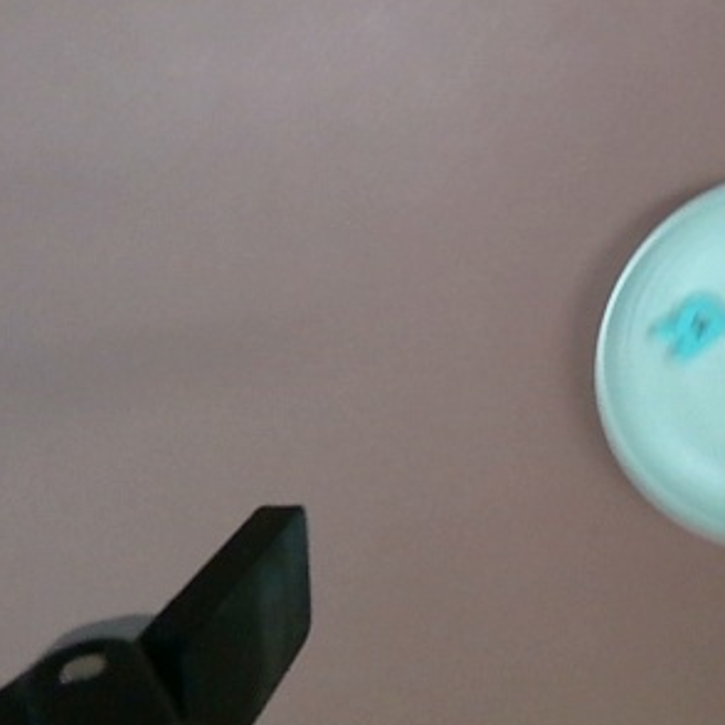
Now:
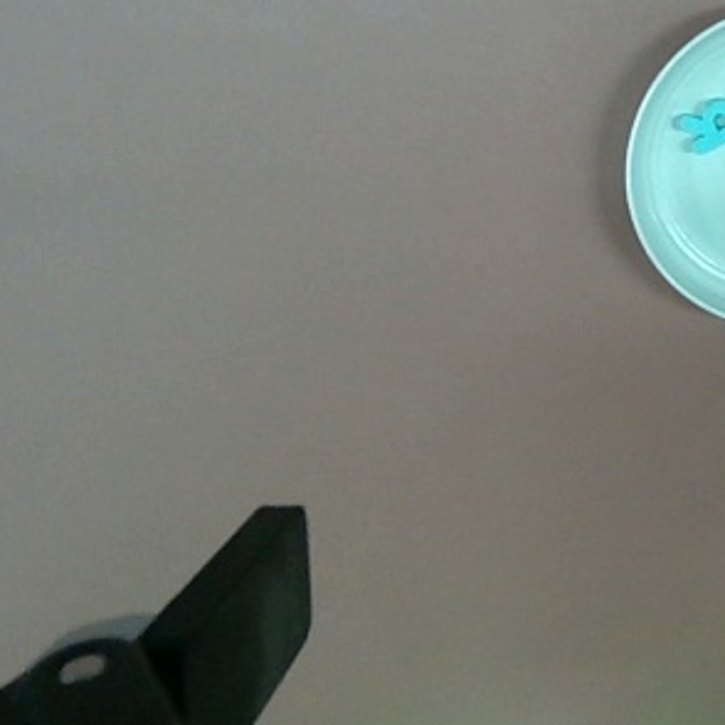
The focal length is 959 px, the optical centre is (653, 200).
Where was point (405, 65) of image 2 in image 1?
[342, 324]
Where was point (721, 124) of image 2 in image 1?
[702, 324]
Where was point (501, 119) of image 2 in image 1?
[458, 362]
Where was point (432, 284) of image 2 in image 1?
[422, 552]
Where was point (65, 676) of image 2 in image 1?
on the gripper
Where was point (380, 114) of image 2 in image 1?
[327, 381]
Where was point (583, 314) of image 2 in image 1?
[595, 556]
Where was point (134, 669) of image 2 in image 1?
on the gripper
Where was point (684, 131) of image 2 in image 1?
[662, 338]
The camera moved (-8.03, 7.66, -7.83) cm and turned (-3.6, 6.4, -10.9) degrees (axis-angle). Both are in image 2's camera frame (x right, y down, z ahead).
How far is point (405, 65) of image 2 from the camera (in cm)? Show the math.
Match in image 1: (342, 324)
Lens distortion: small
With the camera's turn undone = (342, 324) rotated by (3.6, -6.4, 10.9) degrees = (208, 194)
Shift in x = 208 - 405 = -197 px
Pixels from centre = 208 - 653 = -445 px
Depth = (focal length × move right - pixels from centre × move ahead) / shift = (959 × (-8.03) - (-445) × (-7.83)) / (-197) = (-7700.77 - 3484.35) / (-197) = -11185.12 / (-197) = 56.8 cm
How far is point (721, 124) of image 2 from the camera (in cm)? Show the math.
Match in image 1: (702, 324)
Lens distortion: small
With the camera's turn undone = (702, 324) rotated by (3.6, -6.4, 10.9) degrees = (577, 260)
Shift in x = 577 - 721 = -144 px
Pixels from centre = 577 - 653 = -76 px
Depth = (focal length × move right - pixels from centre × move ahead) / shift = (959 × (-8.03) - (-76) × (-7.83)) / (-144) = (-7700.77 - 595.08) / (-144) = -8295.85 / (-144) = 57.6 cm
